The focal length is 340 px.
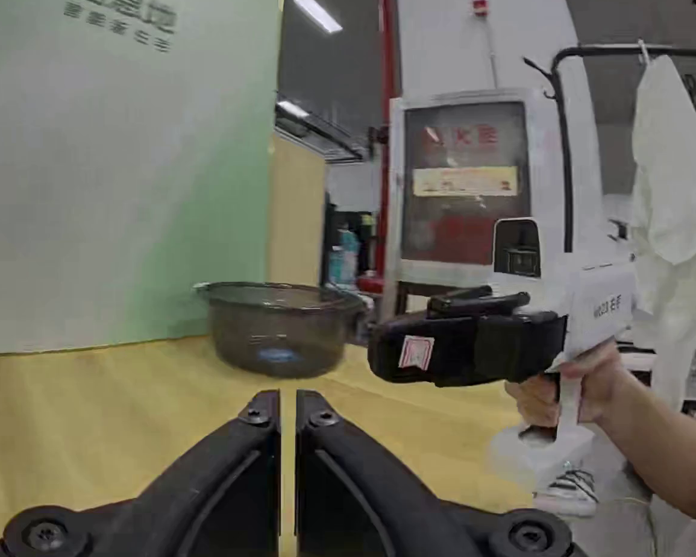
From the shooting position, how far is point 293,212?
1.21 meters

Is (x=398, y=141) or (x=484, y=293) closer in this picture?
(x=484, y=293)

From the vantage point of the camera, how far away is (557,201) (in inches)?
53.56

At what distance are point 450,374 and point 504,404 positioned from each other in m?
0.48

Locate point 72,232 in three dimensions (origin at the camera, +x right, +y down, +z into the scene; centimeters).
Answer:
(-54.7, -8.2, 52.9)

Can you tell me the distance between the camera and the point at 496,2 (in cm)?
137.3

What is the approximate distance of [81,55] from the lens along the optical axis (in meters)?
0.47

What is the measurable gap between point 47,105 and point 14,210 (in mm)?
228

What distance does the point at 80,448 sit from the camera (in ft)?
0.93

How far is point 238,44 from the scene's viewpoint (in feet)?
2.80

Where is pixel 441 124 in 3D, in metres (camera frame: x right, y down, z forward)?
(0.436, -0.667, 1.401)

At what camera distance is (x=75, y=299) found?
0.55 m

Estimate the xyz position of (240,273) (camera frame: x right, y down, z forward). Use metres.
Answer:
(-0.307, -0.012, 0.954)

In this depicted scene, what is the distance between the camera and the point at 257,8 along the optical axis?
35.24 inches

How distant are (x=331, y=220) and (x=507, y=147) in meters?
0.92

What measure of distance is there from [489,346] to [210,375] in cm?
55.3

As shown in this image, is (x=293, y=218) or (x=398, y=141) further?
(x=398, y=141)

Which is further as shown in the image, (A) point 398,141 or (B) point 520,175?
(A) point 398,141

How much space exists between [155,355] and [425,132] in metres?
1.37

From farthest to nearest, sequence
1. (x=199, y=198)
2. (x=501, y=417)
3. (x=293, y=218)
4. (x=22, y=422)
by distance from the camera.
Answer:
1. (x=293, y=218)
2. (x=199, y=198)
3. (x=501, y=417)
4. (x=22, y=422)

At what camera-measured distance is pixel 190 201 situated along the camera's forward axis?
0.79m

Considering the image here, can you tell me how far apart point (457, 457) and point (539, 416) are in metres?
0.23

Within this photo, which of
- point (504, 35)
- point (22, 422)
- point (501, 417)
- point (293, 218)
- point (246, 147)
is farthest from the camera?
point (504, 35)
